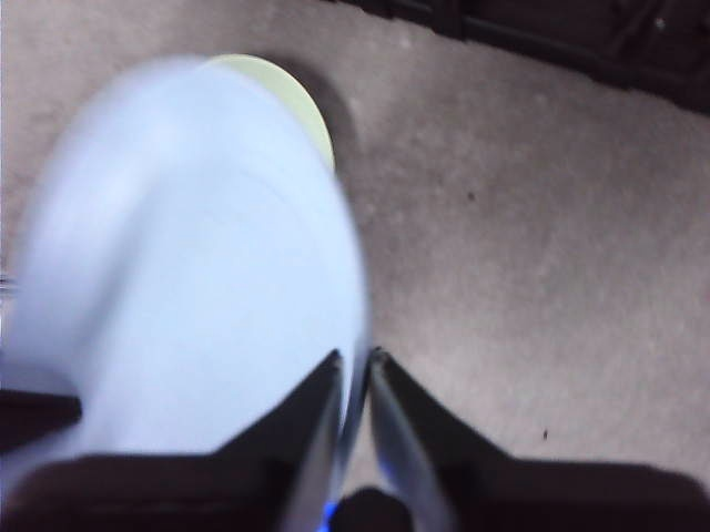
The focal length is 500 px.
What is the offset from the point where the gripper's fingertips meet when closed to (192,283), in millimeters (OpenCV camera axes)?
(-58, -20, 37)

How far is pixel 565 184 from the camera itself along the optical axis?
1.087 feet

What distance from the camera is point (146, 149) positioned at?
166mm

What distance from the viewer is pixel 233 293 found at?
6.48 inches

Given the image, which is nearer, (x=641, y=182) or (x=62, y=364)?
(x=62, y=364)

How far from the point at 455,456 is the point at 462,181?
0.970 ft

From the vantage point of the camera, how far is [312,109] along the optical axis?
14.71 inches

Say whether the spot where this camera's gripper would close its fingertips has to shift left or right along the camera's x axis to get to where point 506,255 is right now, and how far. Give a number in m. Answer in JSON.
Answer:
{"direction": "right", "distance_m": 0.098}

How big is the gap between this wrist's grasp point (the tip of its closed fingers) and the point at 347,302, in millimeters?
20

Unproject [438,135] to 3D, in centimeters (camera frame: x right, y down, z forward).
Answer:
(5.4, -9.4, 36.3)

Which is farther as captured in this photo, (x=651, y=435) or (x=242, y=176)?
(x=651, y=435)

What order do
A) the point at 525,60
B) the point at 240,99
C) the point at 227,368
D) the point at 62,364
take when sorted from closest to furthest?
the point at 240,99 < the point at 227,368 < the point at 62,364 < the point at 525,60

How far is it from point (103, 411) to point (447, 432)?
154mm

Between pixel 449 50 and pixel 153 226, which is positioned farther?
pixel 449 50

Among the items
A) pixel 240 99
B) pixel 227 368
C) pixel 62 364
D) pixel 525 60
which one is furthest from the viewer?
pixel 525 60

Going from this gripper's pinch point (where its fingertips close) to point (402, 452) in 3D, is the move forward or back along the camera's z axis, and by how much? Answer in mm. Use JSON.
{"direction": "back", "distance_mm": 39}

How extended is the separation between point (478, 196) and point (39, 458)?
288 mm

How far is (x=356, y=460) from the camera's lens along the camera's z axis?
0.388 metres

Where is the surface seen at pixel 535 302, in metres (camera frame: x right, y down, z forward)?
(0.116, 0.025, 0.338)

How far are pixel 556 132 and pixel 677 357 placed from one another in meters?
0.160

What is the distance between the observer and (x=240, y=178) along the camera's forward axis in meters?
0.157

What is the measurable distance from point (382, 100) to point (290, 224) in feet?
0.840

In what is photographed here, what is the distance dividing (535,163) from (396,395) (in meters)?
0.276

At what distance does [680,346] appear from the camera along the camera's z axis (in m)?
0.307

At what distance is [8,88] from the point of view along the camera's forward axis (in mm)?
542

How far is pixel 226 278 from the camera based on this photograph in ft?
0.541

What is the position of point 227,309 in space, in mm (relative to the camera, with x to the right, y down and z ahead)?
(-45, 15, 166)
